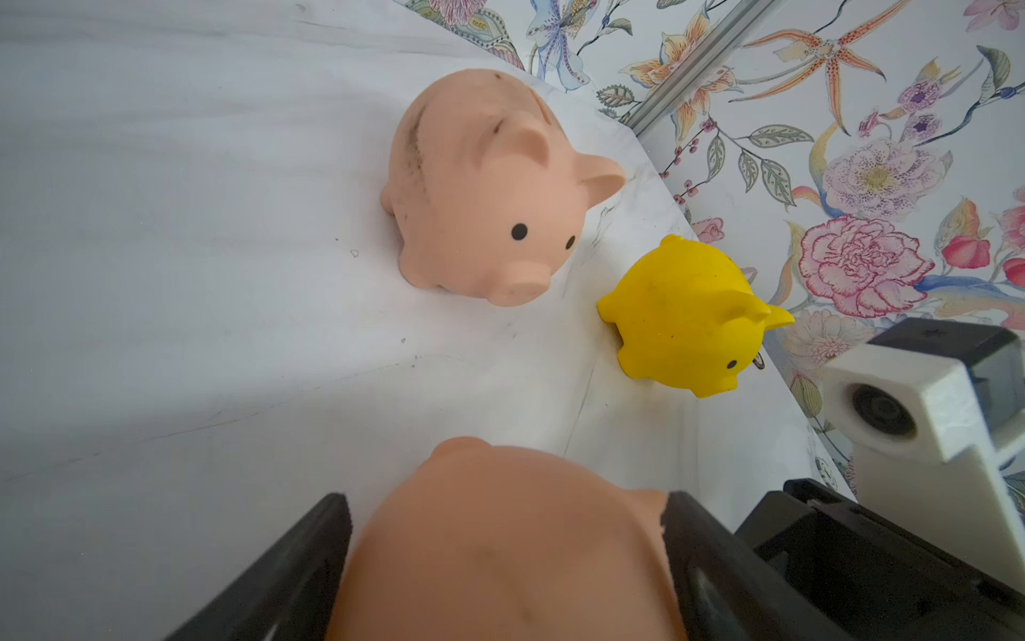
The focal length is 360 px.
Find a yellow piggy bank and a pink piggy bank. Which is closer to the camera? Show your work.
Yellow piggy bank: pixel (685, 310), depth ≈ 25.3 cm
Pink piggy bank: pixel (489, 194), depth ≈ 15.2 cm
Depths: 15.2 < 25.3
Closer to the camera: pink piggy bank
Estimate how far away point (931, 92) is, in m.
0.482
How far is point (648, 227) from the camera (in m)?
0.498
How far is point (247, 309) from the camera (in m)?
0.149
